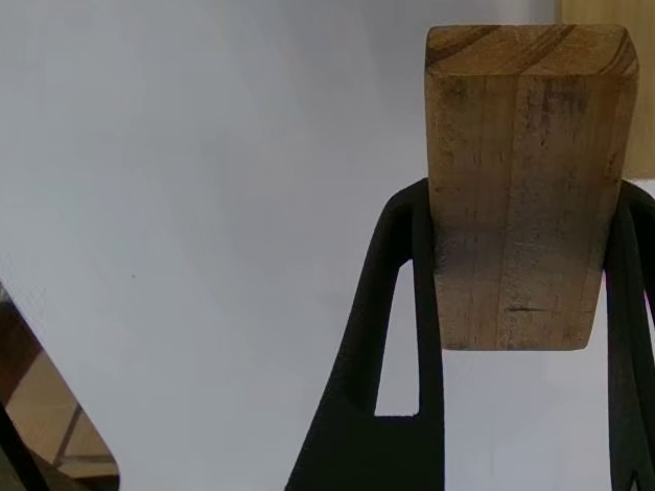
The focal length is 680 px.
Question: how far away is the surface at 193,211 from the surface at 172,310
(a) 2 inches
(b) 3 inches
Answer: a

Question: how far away is the surface at 512,427 from the surface at 124,240
(a) 7 inches
(b) 4 inches
Answer: a

Question: how far away is the surface at 235,165 from the surface at 52,248
(a) 6 inches
(b) 3 inches
Answer: b

Question: Could you estimate how far the surface at 280,160 is from the camera?
(a) 10 inches
(b) 16 inches
Answer: a

Question: How far off is the surface at 124,240 from whoever took this picture?
(a) 5 inches
(b) 11 inches
Answer: b

Question: What's the camera depth reading for the surface at 512,427?
(a) 6 inches
(b) 22 inches
(c) 3 inches
(d) 12 inches
Answer: d

